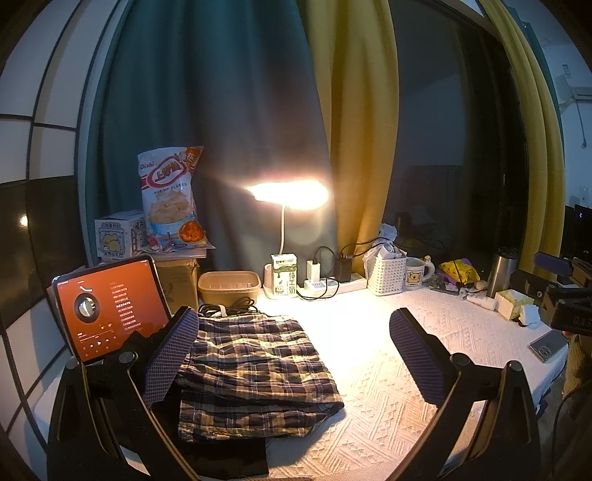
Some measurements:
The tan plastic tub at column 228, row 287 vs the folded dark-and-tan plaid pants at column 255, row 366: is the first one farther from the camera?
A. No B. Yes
B. Yes
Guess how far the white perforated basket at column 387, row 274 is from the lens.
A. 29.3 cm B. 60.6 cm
B. 60.6 cm
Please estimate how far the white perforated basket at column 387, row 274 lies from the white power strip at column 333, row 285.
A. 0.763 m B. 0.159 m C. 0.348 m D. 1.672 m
B. 0.159 m
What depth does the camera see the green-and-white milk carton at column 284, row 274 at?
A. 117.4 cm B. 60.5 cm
B. 60.5 cm
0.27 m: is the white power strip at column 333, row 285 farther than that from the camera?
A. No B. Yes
B. Yes
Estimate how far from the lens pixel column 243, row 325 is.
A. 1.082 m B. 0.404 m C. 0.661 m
B. 0.404 m
